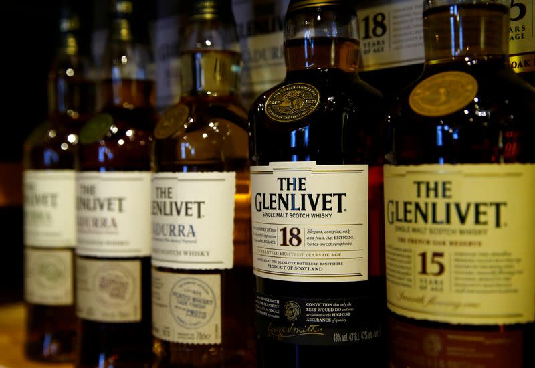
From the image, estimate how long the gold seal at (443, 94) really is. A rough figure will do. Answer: about 0.04 meters
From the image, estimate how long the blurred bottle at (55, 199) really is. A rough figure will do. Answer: about 0.28 meters
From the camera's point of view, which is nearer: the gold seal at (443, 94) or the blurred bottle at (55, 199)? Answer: the gold seal
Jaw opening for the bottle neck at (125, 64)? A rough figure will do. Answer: about 0.03 meters
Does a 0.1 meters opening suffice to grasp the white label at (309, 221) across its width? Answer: yes
